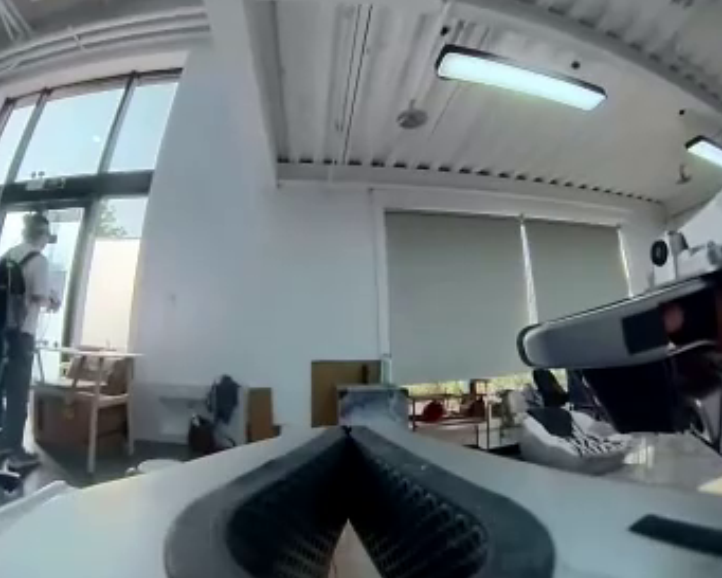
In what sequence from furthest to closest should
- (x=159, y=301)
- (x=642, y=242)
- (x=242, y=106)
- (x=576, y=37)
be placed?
(x=642, y=242) > (x=159, y=301) > (x=242, y=106) > (x=576, y=37)

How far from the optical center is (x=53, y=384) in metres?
1.875

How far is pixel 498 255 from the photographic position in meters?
3.802

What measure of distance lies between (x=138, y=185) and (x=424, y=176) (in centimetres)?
348.1

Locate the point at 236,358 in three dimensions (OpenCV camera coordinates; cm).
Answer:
(-119.5, 68.0, 291.9)

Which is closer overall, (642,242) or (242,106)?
(242,106)

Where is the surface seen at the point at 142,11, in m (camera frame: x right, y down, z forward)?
(-2.911, -3.740, 2.911)

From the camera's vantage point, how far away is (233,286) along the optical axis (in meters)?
3.040

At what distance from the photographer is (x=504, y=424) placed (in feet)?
10.606

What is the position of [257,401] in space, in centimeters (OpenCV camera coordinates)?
(-96.8, 106.5, 284.8)

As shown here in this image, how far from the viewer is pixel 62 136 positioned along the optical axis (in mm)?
3331

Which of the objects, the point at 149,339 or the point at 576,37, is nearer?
the point at 576,37

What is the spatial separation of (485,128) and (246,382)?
11.061 ft

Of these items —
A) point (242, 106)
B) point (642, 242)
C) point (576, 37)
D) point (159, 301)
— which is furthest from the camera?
point (642, 242)

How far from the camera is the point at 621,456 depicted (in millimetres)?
2316

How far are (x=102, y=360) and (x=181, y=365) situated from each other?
40.35 inches

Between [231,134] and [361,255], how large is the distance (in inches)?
82.09

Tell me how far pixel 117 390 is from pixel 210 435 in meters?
0.928

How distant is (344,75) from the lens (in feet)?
7.107

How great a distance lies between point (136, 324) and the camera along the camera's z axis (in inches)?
109.36

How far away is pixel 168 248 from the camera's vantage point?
2.976 metres

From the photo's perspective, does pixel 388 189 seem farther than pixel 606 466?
Yes

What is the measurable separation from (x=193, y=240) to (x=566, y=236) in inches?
186.31
